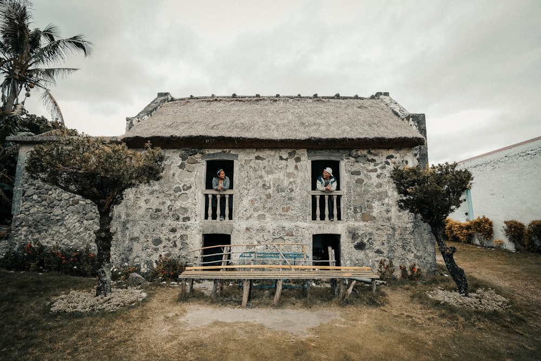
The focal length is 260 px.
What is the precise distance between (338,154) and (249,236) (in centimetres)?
340

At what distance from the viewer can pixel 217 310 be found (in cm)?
512

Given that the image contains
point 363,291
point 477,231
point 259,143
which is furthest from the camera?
point 477,231

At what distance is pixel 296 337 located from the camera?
411 cm

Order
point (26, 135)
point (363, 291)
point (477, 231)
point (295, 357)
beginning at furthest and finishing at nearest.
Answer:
point (477, 231) > point (26, 135) > point (363, 291) > point (295, 357)

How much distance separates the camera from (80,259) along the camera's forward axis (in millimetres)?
7371

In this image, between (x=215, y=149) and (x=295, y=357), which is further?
(x=215, y=149)

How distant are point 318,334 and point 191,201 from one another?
4.75m

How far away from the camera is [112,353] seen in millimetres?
3621

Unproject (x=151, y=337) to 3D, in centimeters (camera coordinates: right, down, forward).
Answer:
(-186, 244, 406)

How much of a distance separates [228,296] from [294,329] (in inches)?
80.9

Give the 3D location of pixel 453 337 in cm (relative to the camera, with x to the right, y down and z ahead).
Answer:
(294, 253, 420)

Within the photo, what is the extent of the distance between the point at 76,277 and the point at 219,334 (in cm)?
504

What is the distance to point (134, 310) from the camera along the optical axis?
5.01 metres

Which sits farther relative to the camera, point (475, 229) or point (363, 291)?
point (475, 229)

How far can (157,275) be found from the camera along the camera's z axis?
6988 millimetres

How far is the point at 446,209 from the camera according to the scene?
577 centimetres

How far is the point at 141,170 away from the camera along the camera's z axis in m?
5.62

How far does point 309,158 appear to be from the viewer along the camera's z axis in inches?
292

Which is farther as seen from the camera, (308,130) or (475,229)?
(475,229)

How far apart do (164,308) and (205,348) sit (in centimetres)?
186

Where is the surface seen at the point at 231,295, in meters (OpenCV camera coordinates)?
(-0.88, 2.63, 5.96)

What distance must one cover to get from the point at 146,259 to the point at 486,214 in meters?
14.4
